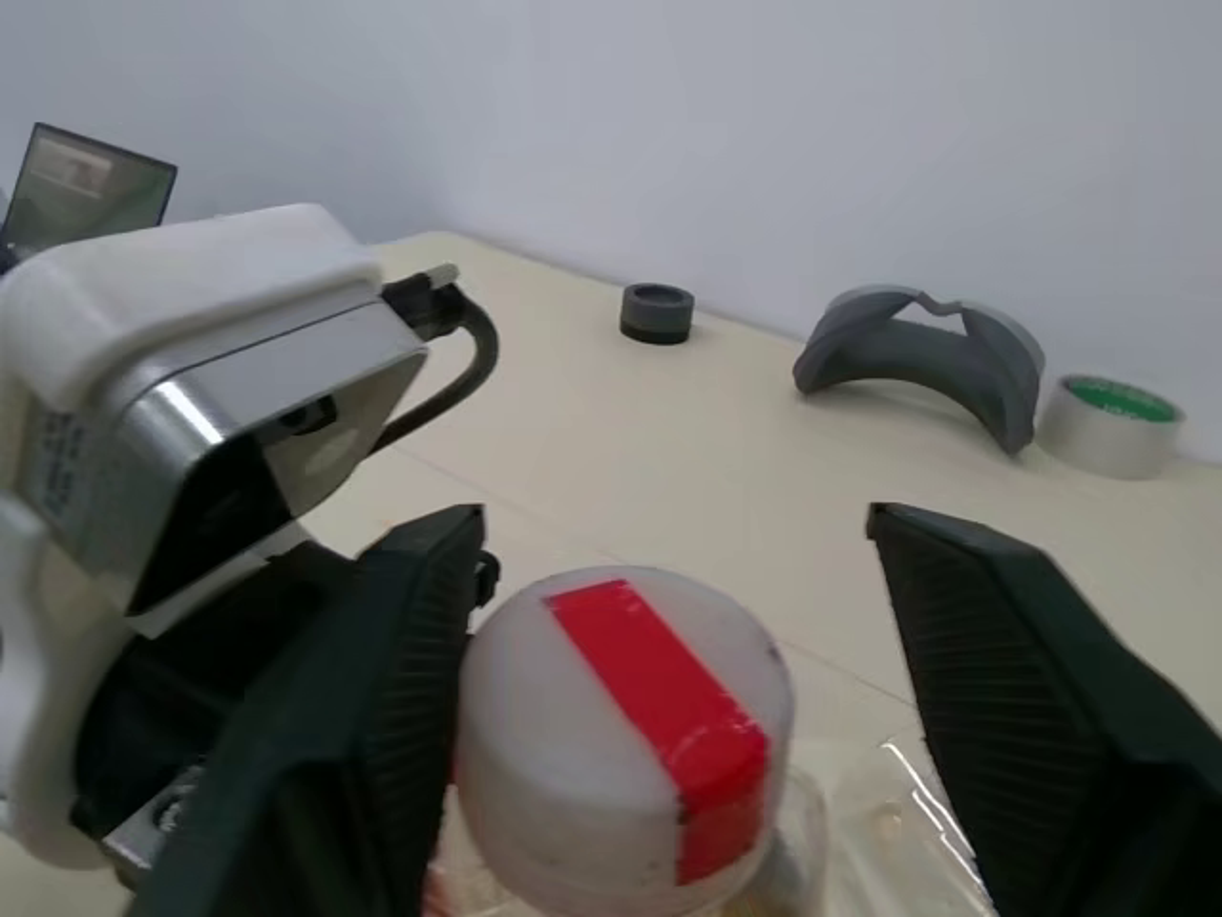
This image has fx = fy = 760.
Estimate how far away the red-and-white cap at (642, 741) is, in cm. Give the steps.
Physical span ~ 3.6 cm
Edge pixels: (457, 741), (791, 741)
Span in pixels = 791 - 457 = 334 px
Depth = focal length * physical span / span in pixels = 760 * 3.6 / 334 = 8.2 cm
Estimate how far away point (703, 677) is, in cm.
8.0
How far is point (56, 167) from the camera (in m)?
0.812
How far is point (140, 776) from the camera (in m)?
0.108
